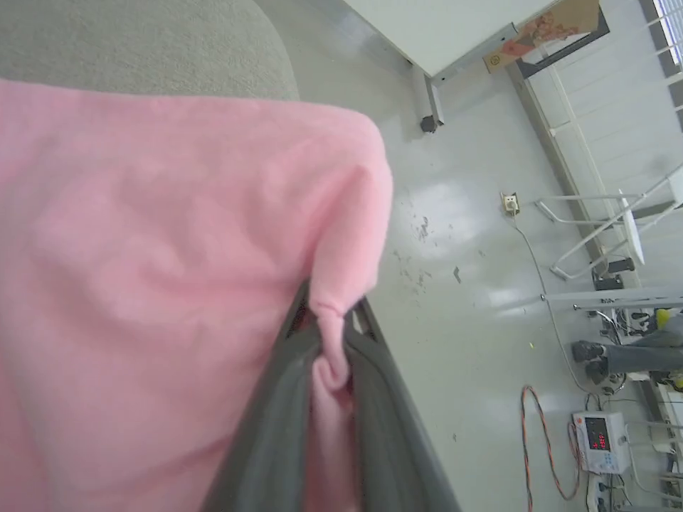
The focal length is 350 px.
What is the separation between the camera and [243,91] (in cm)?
25.5

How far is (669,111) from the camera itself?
2.60 metres

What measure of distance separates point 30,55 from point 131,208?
11.1cm

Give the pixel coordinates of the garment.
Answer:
(76, 284)

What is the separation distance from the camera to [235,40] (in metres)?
0.27

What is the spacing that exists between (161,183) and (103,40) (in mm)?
131

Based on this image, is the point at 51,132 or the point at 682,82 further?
the point at 682,82

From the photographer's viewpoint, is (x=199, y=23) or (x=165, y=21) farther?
(x=199, y=23)

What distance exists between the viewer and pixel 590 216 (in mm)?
2940

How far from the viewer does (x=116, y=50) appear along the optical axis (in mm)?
181

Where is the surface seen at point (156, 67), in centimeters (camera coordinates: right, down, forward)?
(-10.9, -11.3, 20.0)

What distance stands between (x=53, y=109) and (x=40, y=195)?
42mm

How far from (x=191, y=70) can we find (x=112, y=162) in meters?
0.14

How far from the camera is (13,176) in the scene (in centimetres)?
11.7

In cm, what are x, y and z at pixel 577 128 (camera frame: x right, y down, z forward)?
(186.0, -100.8, 284.9)

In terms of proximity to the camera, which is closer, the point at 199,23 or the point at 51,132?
the point at 51,132

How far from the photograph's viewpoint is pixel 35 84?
5.74 inches

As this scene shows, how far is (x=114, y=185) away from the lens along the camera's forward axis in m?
0.11
